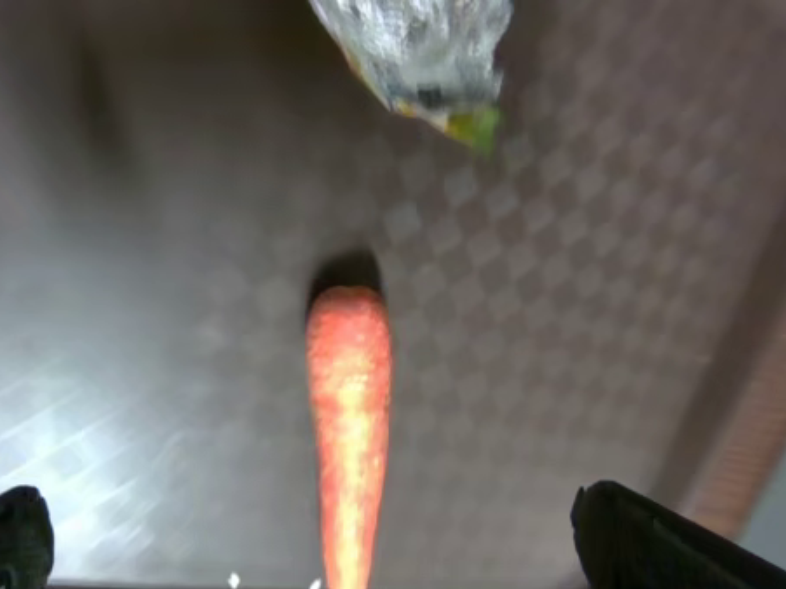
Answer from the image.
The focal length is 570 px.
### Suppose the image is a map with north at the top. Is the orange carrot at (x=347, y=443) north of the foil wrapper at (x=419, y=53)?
no

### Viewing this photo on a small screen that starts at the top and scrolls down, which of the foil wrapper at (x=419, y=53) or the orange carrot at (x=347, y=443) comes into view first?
the foil wrapper

